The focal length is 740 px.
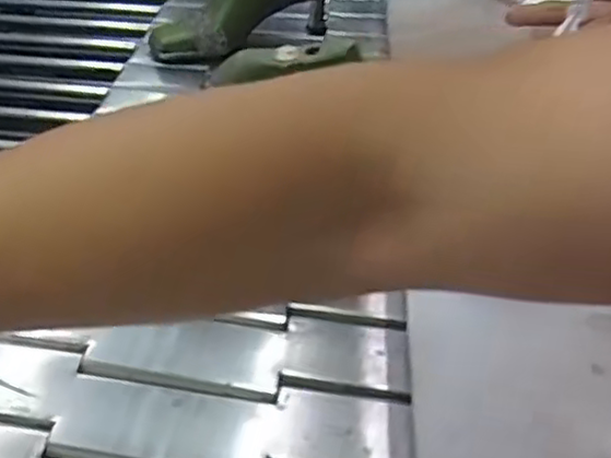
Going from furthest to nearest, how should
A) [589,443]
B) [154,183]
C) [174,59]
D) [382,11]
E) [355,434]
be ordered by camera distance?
[382,11] > [174,59] > [355,434] > [589,443] > [154,183]

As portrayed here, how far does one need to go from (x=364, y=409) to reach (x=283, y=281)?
0.686 feet

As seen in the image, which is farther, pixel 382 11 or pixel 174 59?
pixel 382 11

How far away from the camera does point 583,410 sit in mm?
407

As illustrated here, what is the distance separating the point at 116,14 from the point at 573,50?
2.650 feet

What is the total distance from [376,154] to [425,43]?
616mm

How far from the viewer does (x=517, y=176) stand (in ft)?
0.812

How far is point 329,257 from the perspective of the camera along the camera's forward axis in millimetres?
264

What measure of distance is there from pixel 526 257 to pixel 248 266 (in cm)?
9.0

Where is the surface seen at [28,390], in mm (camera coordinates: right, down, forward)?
(-170, 100, 436)

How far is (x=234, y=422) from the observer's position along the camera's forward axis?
436 mm

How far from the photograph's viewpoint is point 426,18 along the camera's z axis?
84.1 centimetres

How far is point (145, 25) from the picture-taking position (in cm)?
94.2

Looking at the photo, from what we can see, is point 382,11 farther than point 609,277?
Yes

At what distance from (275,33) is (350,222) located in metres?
0.737

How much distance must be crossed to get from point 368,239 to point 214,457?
0.213 m

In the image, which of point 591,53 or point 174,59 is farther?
point 174,59

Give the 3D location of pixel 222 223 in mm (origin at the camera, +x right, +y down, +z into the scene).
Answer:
(-28, -2, 248)

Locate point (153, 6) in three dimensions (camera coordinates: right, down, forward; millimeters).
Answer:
(-213, -313, 1007)

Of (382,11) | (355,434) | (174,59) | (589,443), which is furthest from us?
(382,11)

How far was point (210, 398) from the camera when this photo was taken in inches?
17.66

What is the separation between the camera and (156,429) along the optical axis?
425 millimetres

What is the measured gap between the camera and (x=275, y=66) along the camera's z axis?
21.10 inches
